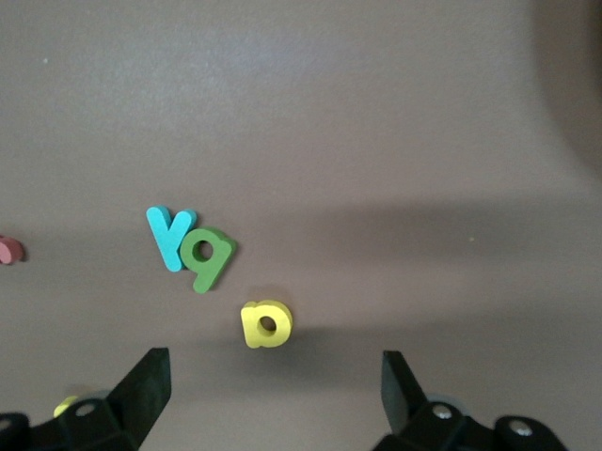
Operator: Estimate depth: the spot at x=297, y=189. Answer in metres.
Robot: About 0.181 m.
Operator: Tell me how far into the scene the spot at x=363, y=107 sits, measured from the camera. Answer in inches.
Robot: About 6.7 in.
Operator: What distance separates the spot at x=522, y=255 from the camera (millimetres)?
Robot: About 178 mm.
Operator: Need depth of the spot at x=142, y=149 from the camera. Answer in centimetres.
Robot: About 18.4 cm.
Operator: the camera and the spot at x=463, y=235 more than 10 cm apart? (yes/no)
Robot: Yes.
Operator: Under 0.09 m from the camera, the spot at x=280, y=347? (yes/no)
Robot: No.
